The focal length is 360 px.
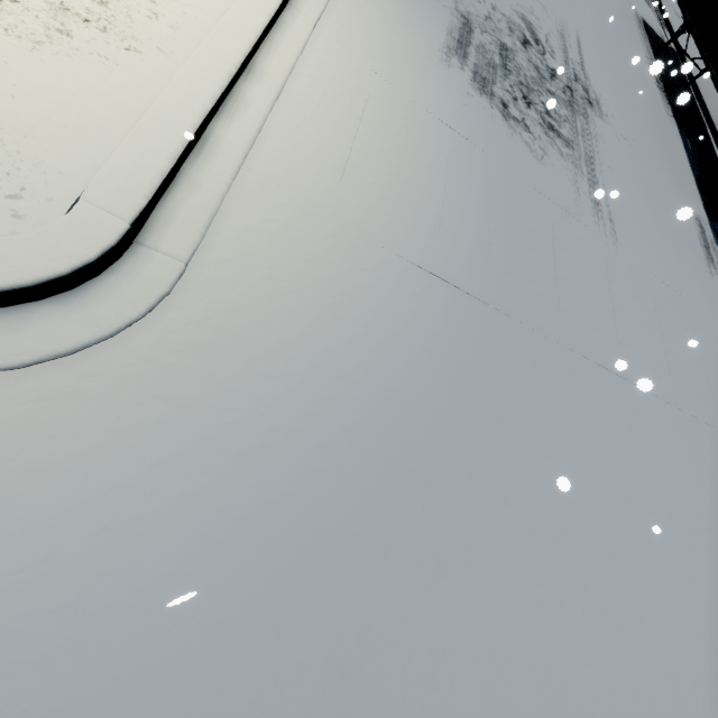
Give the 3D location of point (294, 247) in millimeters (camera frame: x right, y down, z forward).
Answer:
(-631, -1093, 3514)

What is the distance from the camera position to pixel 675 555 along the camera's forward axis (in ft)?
15.2

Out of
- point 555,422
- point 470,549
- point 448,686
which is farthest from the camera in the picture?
point 555,422

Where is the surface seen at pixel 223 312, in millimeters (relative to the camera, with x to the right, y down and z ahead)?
(-1122, -387, 2980)

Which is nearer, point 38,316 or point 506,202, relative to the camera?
point 38,316

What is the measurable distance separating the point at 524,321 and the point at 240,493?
13.4 ft

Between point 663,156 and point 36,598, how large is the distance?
15822mm

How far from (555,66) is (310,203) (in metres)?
9.41

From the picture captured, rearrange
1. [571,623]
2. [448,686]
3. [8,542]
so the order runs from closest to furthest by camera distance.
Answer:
1. [8,542]
2. [448,686]
3. [571,623]

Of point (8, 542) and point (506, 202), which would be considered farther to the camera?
point (506, 202)

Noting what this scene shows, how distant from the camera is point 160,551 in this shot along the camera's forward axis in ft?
7.45

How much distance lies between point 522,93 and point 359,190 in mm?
5821

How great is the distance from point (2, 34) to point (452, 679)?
596 centimetres

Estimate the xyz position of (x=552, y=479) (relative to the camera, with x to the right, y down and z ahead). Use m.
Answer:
(2.19, 1.36, 4.06)

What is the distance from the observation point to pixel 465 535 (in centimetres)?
331

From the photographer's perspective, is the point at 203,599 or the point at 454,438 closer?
the point at 203,599

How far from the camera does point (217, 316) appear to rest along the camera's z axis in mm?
2943

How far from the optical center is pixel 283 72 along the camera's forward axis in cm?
417

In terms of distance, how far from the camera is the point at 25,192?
236cm

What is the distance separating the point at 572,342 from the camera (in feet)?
17.1

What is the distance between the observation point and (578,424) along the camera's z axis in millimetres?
4621

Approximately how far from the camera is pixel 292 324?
3.23 meters

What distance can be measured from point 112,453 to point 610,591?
499 cm
